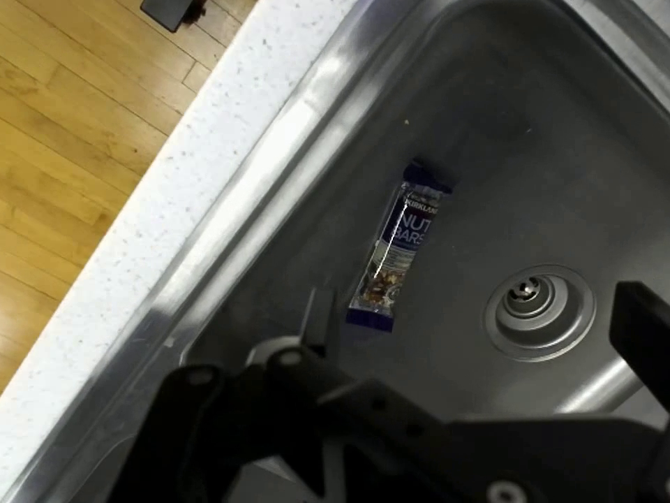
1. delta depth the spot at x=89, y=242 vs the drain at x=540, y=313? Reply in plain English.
Relative to the drain at x=540, y=313, the spot at x=89, y=242 is further back by 74.4 centimetres.
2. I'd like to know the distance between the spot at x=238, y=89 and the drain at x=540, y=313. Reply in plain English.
Straight-line distance, the spot at x=238, y=89 to the drain at x=540, y=313: 39.9 centimetres.
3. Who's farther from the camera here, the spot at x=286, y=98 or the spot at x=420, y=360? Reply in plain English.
In terms of distance to the camera, between the spot at x=286, y=98 and the spot at x=420, y=360 the larger belongs to the spot at x=420, y=360.
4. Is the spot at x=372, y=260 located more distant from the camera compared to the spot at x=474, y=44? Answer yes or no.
Yes.
